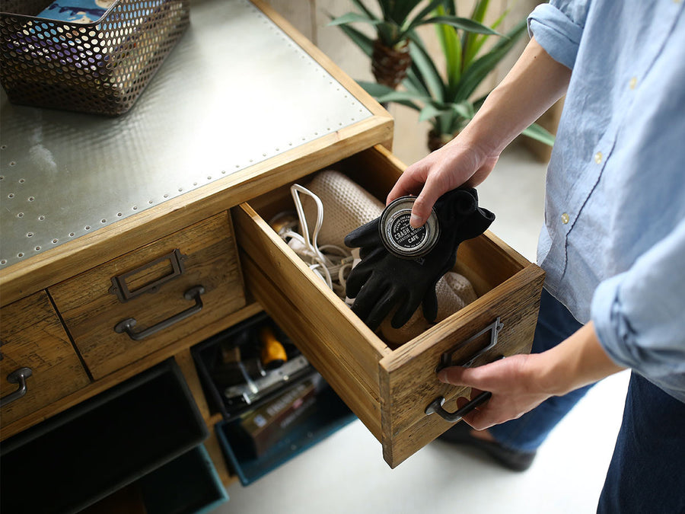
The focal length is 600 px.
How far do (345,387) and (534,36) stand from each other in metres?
0.52

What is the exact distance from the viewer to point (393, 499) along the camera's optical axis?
1351 millimetres

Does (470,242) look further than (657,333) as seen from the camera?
Yes

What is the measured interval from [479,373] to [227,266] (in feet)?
1.50

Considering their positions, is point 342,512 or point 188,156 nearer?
point 188,156

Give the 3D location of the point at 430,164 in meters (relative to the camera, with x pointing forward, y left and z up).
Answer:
(0.80, -0.12, 0.12)

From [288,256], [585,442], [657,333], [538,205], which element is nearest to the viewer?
[657,333]

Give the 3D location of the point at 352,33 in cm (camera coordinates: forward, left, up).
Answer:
(134, -2, 50)

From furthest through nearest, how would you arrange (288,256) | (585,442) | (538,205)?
(538,205) → (585,442) → (288,256)

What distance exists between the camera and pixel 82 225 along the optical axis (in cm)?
80

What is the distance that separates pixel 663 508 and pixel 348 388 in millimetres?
411

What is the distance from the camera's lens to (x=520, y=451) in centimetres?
136

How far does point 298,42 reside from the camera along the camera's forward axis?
3.63ft

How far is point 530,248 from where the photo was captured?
1.83m

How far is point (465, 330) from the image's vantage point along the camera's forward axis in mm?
703

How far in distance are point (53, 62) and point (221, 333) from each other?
0.54 meters

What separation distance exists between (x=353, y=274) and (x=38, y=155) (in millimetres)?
518

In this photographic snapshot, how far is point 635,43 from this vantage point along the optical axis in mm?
602

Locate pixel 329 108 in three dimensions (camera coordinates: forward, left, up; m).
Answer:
(0.98, 0.02, 0.24)

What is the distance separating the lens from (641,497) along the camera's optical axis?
2.42 ft

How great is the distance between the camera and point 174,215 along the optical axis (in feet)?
2.70

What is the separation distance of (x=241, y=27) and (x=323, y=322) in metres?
0.67

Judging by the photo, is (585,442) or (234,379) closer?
(234,379)
